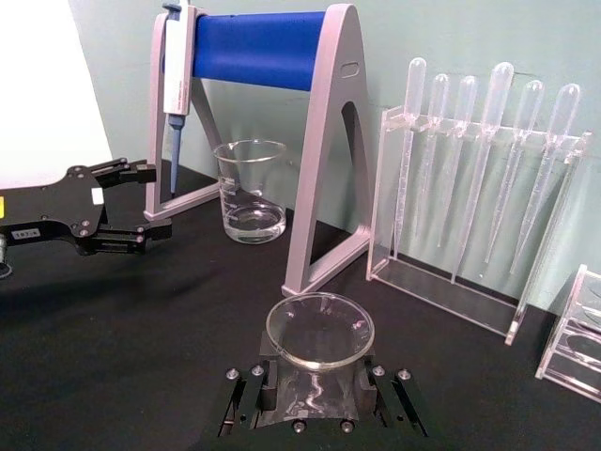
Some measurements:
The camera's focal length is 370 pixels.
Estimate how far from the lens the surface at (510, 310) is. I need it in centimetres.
36.9 centimetres.

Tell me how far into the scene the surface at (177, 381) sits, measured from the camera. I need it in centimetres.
30.3 centimetres.

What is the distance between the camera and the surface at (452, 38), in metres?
0.341 metres.

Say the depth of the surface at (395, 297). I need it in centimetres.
39.4 centimetres.

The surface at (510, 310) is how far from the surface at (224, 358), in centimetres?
28.3 centimetres.

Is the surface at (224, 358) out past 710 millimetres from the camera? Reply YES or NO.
NO.

